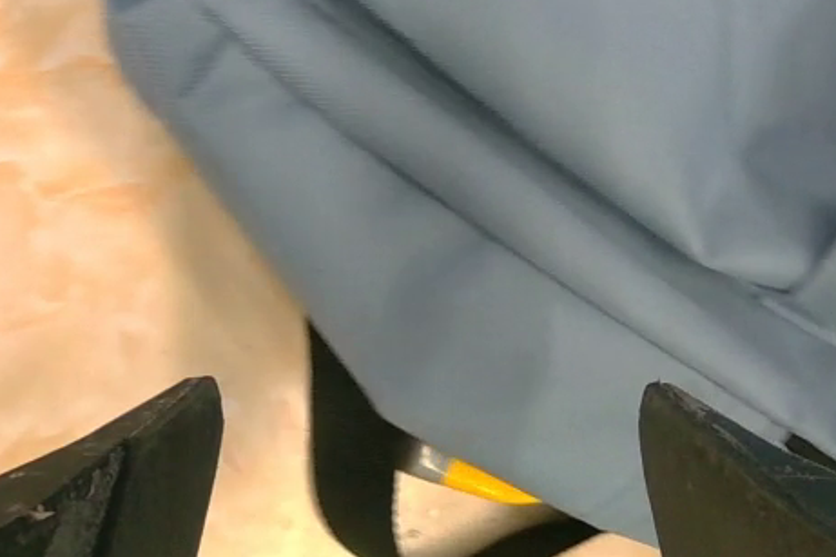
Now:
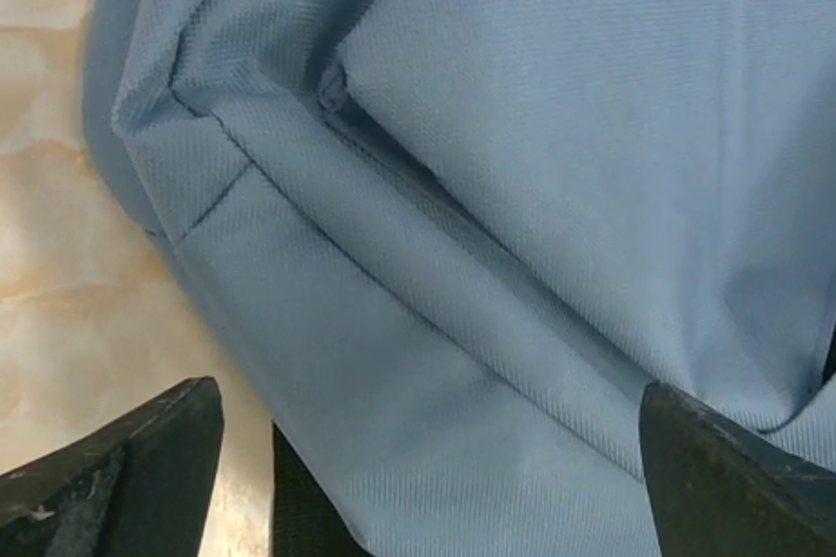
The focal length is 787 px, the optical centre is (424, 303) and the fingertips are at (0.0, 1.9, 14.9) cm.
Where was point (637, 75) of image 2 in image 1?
out of view
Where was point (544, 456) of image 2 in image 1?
[555, 322]
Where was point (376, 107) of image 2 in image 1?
out of view
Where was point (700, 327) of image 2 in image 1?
[710, 183]
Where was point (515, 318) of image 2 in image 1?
[513, 185]
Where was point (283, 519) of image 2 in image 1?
[319, 400]
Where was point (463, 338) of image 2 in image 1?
[463, 207]
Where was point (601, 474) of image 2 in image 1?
[611, 338]
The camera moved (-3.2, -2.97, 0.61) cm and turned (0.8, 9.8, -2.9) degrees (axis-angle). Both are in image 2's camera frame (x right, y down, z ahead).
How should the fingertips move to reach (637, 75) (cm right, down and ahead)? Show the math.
Match in image 1: out of view, so can't triangulate
Estimated depth ≈ 18.0 cm
Right of the camera = (x − centre x) × depth ÷ focal length = (637 − 424) × 18.0 ÷ 787 = 4.9 cm
Down from the camera = (y − centre y) × depth ÷ focal length = (75 − 303) × 18.0 ÷ 787 = -5.2 cm
From the fingertips = (right, down, depth) − fingertips = (4.9, -5.2, 18.0) − (0.0, 1.9, 14.9) = (4.9, -7.1, 3.1) cm
Would closing now pinch that exact spot? no
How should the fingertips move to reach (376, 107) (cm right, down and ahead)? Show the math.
Match in image 1: out of view, so can't triangulate
Estimated depth ≈ 15.7 cm
Right of the camera = (x − centre x) × depth ÷ focal length = (376 − 424) × 15.7 ÷ 787 = -1.0 cm
Down from the camera = (y − centre y) × depth ÷ focal length = (107 − 303) × 15.7 ÷ 787 = -3.9 cm
From the fingertips = (right, down, depth) − fingertips = (-1.0, -3.9, 15.7) − (0.0, 1.9, 14.9) = (-1.0, -5.8, 0.8) cm
Would closing now pinch that exact spot? no
